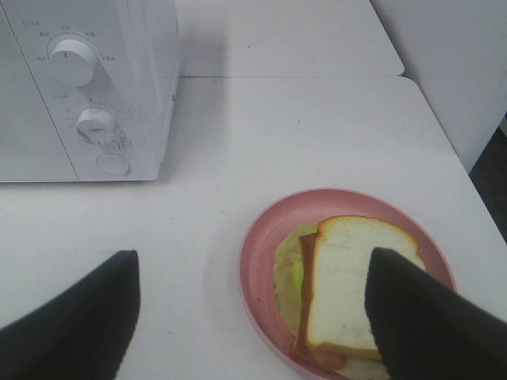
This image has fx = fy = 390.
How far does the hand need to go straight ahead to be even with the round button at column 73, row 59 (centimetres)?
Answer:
25.5 cm
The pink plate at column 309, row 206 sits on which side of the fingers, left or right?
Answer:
right
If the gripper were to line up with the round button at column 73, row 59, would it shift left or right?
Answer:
left
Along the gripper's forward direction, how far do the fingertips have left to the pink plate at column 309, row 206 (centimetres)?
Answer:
31.1 cm
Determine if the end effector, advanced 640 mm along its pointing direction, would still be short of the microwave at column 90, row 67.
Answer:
no
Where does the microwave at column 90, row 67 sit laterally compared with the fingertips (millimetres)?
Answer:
left: 136 mm
